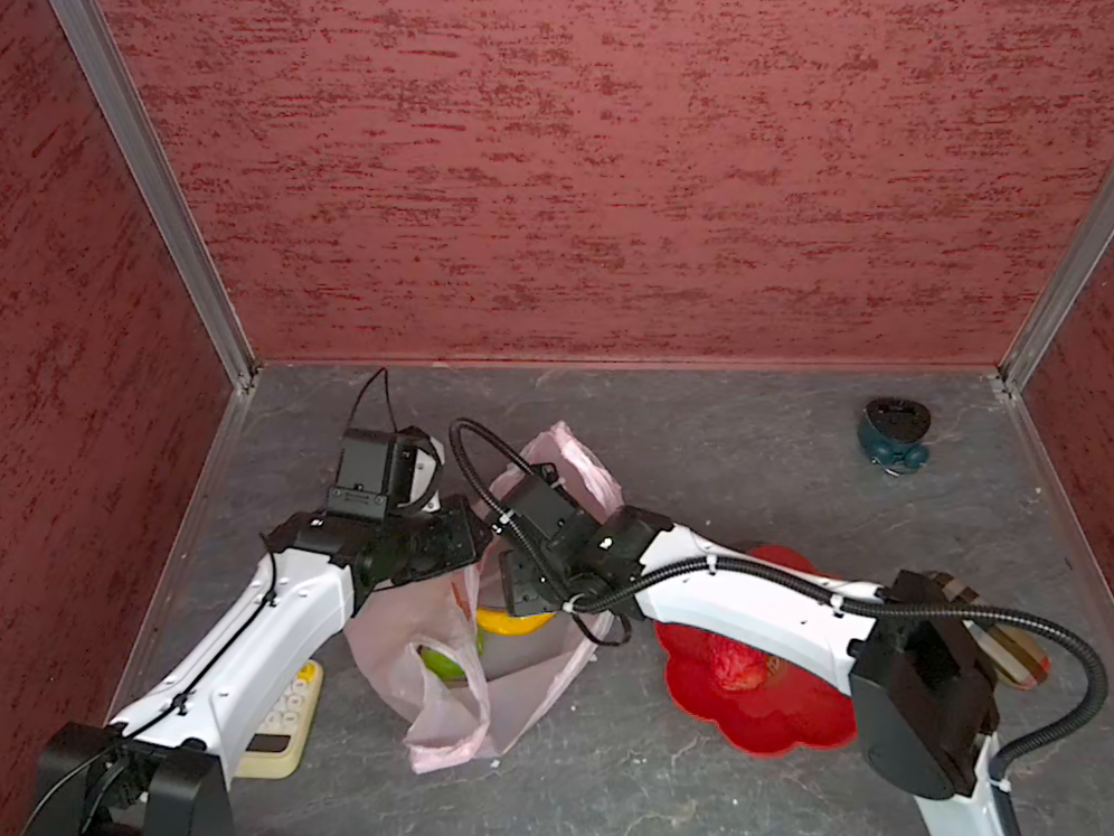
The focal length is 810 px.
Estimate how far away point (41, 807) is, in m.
0.423
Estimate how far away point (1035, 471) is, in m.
1.159
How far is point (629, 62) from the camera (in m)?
0.900
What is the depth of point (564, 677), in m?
0.778
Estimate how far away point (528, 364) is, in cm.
126.7
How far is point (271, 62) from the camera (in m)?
0.907
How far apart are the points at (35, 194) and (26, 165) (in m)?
0.028
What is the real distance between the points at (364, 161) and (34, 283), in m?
0.385
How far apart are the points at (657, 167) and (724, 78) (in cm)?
13.3
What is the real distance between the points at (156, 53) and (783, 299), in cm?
84.3
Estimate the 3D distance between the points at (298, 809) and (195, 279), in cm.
70.8
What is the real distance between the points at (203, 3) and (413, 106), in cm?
23.4
